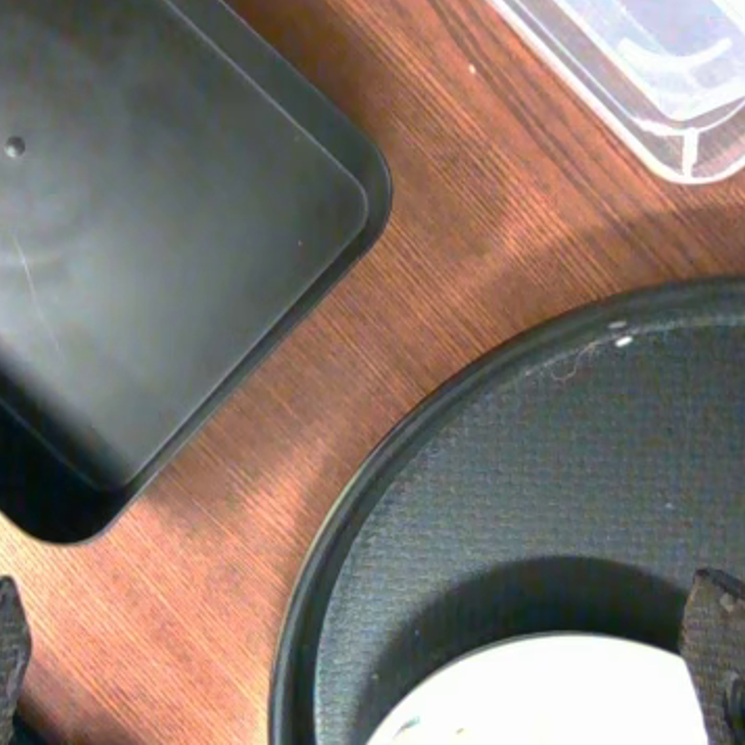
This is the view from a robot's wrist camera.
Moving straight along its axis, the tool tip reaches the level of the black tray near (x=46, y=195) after 20 cm.
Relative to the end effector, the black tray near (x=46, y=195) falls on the left.
